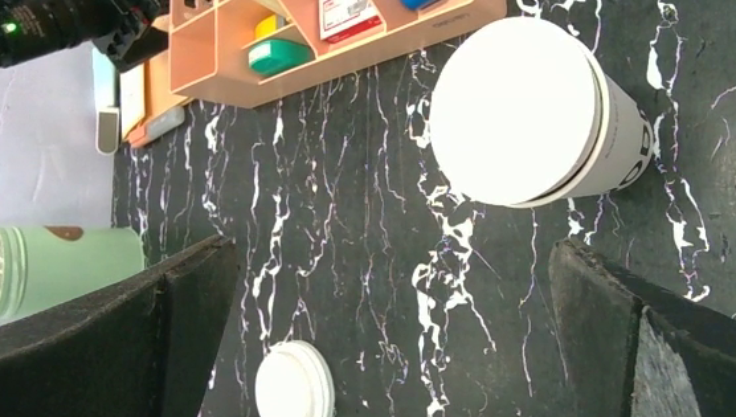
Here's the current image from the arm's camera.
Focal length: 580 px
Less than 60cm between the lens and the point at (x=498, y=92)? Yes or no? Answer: yes
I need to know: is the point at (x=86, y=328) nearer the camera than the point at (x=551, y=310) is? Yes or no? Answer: yes
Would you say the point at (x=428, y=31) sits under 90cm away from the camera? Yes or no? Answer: yes
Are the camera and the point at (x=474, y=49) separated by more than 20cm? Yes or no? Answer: yes
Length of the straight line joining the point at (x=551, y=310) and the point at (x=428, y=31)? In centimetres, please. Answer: 22.4cm
